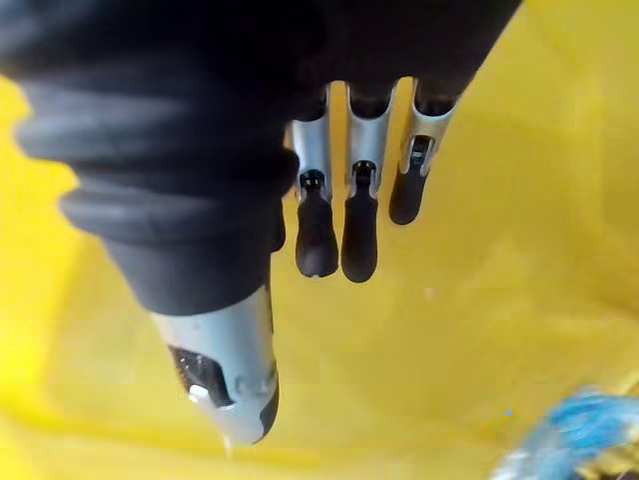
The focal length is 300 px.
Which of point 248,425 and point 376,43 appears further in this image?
point 248,425

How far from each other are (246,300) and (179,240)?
0.020 m

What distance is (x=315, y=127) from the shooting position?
0.333 ft

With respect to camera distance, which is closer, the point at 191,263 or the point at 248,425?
the point at 191,263

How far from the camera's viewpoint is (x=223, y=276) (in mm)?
60

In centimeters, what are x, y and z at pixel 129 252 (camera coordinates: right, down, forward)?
(-3.4, 0.0, 5.6)

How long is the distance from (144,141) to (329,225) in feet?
0.265

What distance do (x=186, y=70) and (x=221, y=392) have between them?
0.068 meters

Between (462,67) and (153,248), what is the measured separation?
7.0 centimetres

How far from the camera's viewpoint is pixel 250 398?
7.9 cm

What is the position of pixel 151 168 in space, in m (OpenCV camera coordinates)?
(-0.026, -0.013, 0.048)

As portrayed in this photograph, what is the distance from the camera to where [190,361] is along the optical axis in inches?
2.73

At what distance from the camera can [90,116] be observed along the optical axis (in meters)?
0.045

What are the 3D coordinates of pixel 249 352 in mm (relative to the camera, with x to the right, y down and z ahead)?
(-15, 24, 72)

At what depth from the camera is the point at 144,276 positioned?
0.193 feet

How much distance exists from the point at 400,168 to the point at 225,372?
0.319 ft

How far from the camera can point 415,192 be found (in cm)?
12.5

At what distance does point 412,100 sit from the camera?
3.85 inches

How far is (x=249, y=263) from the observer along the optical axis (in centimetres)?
6.2

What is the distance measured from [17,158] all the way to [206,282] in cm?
12.1
